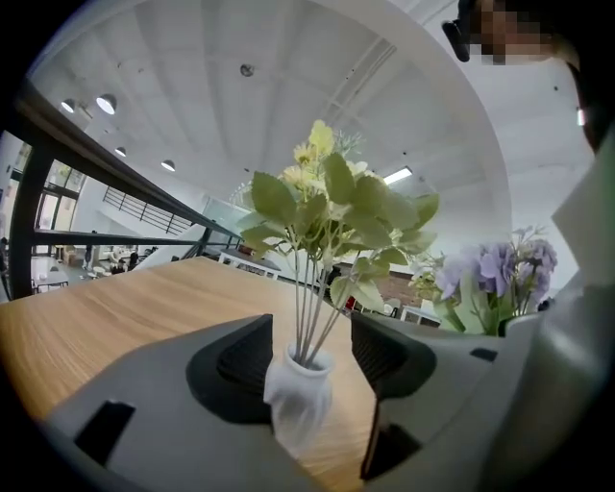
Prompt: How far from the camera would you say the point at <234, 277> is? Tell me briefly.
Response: Looking through the camera, the point at <234, 277> is about 66.9 cm away.

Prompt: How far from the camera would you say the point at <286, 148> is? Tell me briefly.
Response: Looking through the camera, the point at <286, 148> is about 290.9 cm away.

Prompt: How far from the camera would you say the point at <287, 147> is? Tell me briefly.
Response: Looking through the camera, the point at <287, 147> is about 287.3 cm away.

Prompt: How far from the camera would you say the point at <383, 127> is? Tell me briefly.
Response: Looking through the camera, the point at <383, 127> is about 174.2 cm away.

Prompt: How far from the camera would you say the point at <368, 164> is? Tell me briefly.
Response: Looking through the camera, the point at <368, 164> is about 265.6 cm away.

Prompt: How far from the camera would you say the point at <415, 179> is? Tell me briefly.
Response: Looking through the camera, the point at <415, 179> is about 233.9 cm away.

